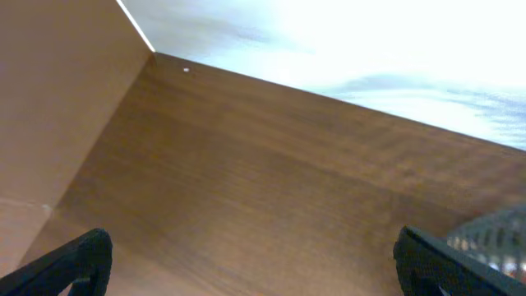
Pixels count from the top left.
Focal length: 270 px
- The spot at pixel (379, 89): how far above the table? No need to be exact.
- 7 centimetres
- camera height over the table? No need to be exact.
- 50 centimetres
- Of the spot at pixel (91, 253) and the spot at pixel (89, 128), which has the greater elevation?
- the spot at pixel (91, 253)
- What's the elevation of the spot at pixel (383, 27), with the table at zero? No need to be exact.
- 20 centimetres
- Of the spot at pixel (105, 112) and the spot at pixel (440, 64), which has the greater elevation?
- the spot at pixel (440, 64)
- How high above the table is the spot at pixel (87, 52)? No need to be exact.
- 13 centimetres
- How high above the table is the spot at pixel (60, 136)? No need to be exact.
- 8 centimetres
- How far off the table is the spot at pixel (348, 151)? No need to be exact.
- 0 centimetres
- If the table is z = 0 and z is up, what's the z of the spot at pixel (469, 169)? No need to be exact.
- 0 centimetres
